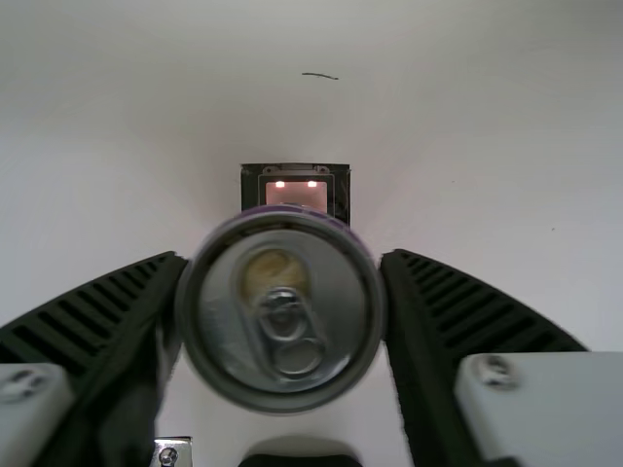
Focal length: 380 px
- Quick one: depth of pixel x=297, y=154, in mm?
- 245 millimeters
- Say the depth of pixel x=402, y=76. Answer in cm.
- 24.3 centimeters
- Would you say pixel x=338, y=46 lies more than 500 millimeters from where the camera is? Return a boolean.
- false
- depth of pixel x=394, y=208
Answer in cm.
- 25.0 centimeters
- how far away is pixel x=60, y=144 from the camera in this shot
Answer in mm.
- 241 millimeters
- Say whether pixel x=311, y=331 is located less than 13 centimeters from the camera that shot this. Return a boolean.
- true
